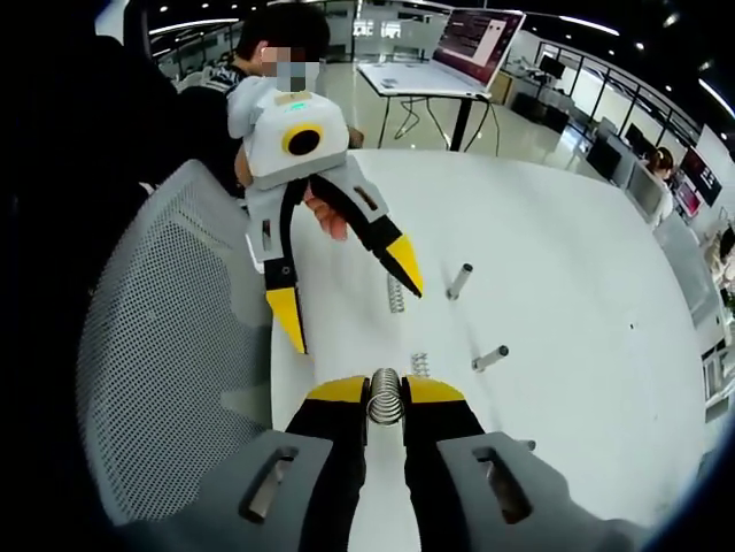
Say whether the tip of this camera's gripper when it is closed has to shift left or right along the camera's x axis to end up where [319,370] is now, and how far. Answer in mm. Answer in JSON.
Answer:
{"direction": "left", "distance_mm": 63}

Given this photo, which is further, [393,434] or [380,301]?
[380,301]

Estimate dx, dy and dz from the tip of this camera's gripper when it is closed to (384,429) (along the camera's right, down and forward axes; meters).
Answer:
(0.003, 0.089, 0.073)

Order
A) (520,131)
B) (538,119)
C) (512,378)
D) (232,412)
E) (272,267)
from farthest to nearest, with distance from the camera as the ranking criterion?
1. (538,119)
2. (520,131)
3. (512,378)
4. (232,412)
5. (272,267)

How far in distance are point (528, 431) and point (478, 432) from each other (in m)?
0.227

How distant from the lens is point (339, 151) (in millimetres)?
164

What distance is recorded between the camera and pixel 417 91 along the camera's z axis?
0.383 meters

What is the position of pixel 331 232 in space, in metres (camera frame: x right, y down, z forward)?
(-0.045, -0.039, 0.235)

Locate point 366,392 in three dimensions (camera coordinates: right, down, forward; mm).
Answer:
(-5, 57, 106)

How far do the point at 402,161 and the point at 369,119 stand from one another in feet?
6.779

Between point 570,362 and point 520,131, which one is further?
point 520,131

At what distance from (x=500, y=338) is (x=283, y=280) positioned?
0.795 ft

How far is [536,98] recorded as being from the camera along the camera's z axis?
9.227 ft

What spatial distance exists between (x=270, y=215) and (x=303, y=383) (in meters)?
0.165

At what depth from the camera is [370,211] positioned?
0.618ft

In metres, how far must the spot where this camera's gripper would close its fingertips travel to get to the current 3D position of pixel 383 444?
0.120

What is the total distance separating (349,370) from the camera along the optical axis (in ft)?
0.760

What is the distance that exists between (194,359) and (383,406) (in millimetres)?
183

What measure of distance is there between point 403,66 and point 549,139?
392.9cm

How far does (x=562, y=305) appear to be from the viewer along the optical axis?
282 millimetres

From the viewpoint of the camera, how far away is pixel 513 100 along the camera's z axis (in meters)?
3.128

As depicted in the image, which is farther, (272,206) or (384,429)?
(384,429)

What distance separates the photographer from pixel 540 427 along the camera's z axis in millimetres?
189

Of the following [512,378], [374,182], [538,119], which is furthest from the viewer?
[538,119]

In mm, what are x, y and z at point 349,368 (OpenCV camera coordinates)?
(-28, 98, 233)

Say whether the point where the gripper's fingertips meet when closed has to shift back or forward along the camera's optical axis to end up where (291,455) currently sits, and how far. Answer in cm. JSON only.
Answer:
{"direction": "back", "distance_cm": 7.4}

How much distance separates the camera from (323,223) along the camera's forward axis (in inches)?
9.51
